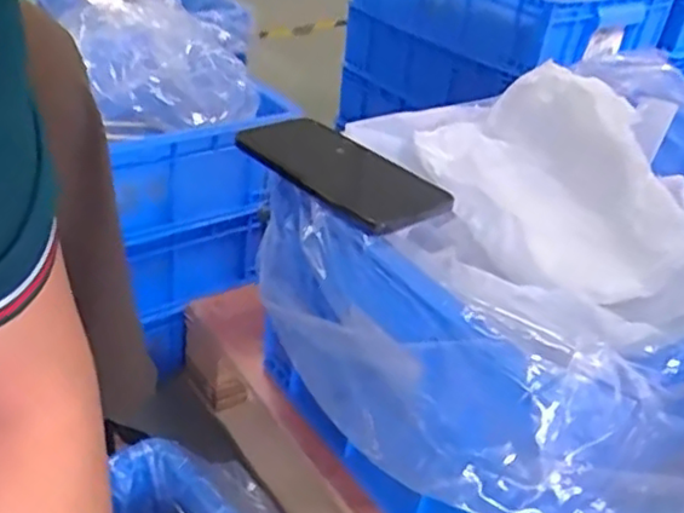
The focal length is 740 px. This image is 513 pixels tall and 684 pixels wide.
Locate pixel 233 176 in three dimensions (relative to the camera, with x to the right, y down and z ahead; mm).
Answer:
(-118, -87, 801)

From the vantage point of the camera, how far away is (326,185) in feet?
1.67

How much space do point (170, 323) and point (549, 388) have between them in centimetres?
57.6

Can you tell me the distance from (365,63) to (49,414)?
3.430ft

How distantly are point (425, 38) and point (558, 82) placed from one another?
59.0 cm

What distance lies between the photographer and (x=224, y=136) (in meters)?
0.76

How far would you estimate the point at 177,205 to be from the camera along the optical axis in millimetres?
786

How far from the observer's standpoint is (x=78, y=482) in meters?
0.32

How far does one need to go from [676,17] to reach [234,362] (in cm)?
90.2

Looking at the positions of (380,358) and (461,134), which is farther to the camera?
(461,134)

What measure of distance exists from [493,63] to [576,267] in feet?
1.79

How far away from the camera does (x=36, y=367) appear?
0.31m

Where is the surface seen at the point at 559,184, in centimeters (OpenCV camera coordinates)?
(16.8, -5.6, 58.2)

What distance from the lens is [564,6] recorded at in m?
0.99

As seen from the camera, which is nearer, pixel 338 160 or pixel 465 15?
pixel 338 160

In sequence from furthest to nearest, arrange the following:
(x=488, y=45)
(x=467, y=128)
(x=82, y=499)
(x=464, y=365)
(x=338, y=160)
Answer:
(x=488, y=45) > (x=467, y=128) > (x=338, y=160) > (x=464, y=365) > (x=82, y=499)

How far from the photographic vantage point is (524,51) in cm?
105.5

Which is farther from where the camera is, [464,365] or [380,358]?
[380,358]

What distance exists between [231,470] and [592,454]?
40.0 cm

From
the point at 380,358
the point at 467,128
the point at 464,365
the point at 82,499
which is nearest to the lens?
the point at 82,499

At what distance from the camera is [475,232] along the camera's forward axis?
53.8 centimetres

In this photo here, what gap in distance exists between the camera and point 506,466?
0.37 metres

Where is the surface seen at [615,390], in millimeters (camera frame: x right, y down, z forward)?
(129, 63, 357)
